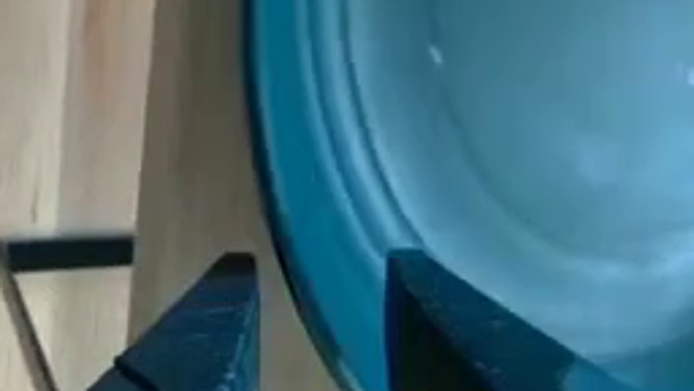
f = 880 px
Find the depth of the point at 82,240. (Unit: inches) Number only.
11.0

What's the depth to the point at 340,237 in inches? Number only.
5.0

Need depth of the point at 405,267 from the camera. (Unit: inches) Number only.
4.0

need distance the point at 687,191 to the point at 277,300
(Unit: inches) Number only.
3.2

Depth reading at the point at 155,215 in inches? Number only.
4.9

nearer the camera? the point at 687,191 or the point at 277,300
point at 277,300

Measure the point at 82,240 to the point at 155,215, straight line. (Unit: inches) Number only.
6.6

